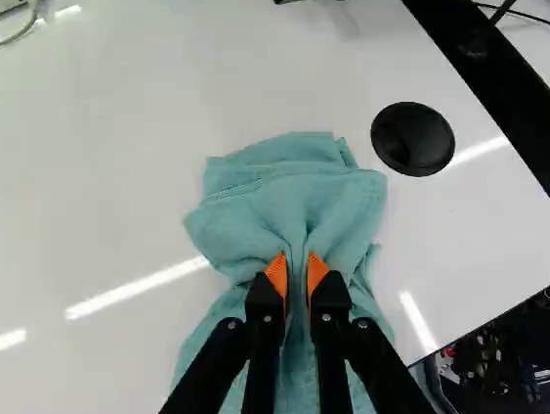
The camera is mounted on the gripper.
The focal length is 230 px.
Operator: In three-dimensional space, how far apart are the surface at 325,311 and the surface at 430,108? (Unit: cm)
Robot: 25 cm
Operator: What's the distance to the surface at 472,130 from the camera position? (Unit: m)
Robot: 0.24 m
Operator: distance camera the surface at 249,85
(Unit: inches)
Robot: 11 in
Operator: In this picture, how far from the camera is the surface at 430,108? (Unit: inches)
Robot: 10 in
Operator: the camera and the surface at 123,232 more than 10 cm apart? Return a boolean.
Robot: True
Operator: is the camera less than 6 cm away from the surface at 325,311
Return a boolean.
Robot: False
